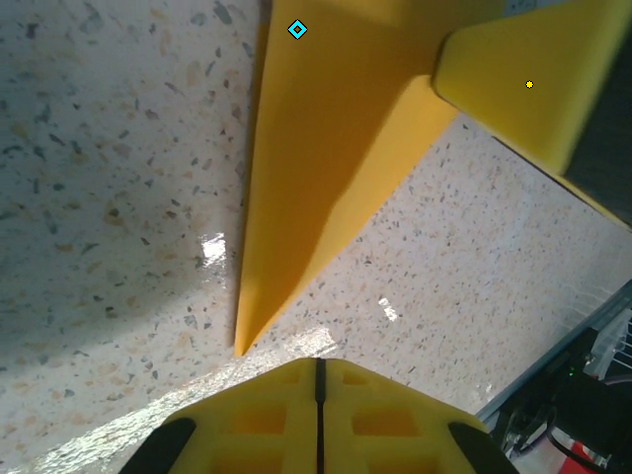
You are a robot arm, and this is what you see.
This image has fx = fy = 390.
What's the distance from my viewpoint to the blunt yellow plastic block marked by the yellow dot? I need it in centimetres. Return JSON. {"value_cm": 8.1}
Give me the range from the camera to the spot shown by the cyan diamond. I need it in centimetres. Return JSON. {"value_cm": 9.6}
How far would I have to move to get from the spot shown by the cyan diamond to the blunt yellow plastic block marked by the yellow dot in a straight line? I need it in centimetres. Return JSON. {"value_cm": 5.6}
